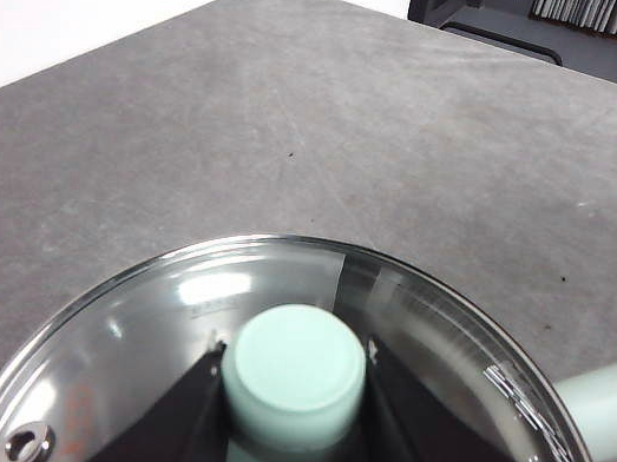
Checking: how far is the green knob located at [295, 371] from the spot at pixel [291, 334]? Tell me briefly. About 0.9 centimeters apart.
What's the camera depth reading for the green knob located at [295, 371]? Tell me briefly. 10.9 centimeters.
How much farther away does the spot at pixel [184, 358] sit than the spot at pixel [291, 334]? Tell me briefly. Roughly 5.3 centimeters.
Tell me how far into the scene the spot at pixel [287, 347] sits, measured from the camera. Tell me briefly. Maybe 11.4 centimeters.
